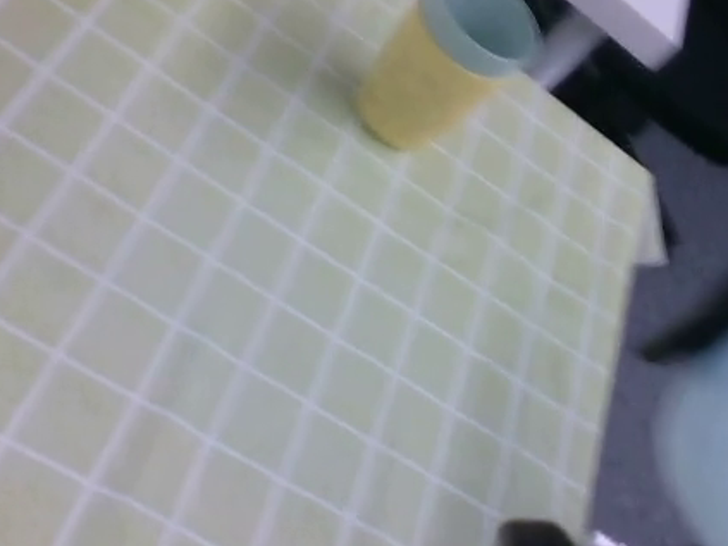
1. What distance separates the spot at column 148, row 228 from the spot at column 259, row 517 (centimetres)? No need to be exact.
17 centimetres
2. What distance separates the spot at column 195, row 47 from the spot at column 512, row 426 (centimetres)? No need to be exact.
31 centimetres
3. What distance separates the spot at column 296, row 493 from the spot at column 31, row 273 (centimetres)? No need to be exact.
17 centimetres
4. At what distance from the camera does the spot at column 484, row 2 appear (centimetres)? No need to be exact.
69 centimetres
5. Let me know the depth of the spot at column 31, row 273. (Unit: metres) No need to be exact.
0.51 metres
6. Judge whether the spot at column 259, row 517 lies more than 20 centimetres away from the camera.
Yep
